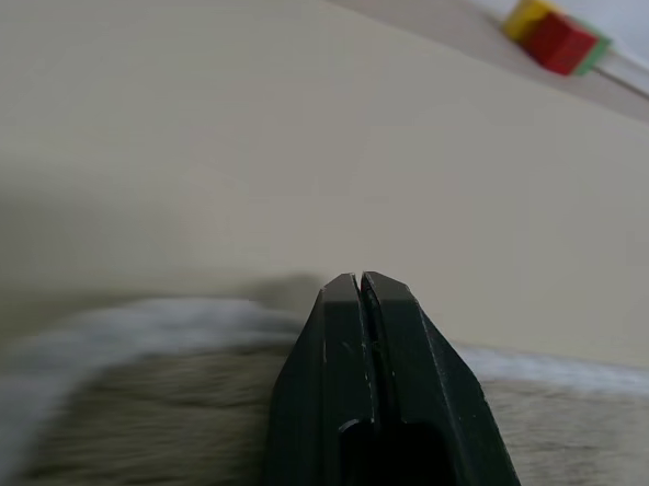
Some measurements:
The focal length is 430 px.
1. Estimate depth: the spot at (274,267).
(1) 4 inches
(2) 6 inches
1
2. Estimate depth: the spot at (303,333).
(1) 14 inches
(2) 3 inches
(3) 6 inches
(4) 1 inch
2
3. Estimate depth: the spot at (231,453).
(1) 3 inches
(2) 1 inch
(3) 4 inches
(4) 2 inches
1
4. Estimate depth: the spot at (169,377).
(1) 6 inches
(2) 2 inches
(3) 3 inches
3
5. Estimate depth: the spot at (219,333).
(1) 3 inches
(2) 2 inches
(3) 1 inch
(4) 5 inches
1
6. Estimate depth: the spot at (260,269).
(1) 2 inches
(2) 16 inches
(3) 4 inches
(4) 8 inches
3
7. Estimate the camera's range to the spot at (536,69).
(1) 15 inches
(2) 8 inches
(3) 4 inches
1
